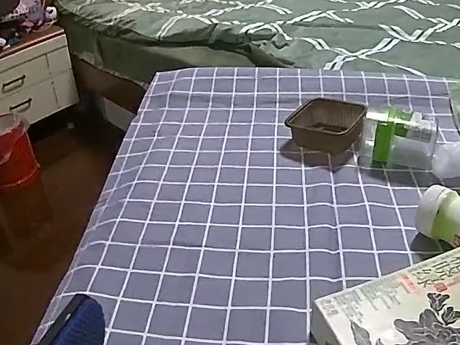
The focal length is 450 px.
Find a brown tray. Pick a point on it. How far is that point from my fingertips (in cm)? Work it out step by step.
Where the fingertips would meet: at (278, 295), depth ≈ 13.1 cm
Brown tray: at (324, 124), depth ≈ 45.6 cm
Forward = object depth - fingertip depth = 45.6 - 13.1 = 32.5 cm
Right of the fingertips ≈ 4.7 cm
Down from the fingertips ≈ -9.1 cm
Distance = √(forward² + right² + down²) = √(32.5² + 4.7² + (-9.1)²) = 34.1 cm
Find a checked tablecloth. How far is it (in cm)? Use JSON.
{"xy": [211, 223], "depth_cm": 35.5}
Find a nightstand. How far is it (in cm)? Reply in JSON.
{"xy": [14, 87], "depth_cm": 162.6}
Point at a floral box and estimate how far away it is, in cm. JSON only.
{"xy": [399, 333], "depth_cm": 23.1}
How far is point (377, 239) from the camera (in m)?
0.34
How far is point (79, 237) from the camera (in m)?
1.40
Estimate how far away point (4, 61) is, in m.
1.54
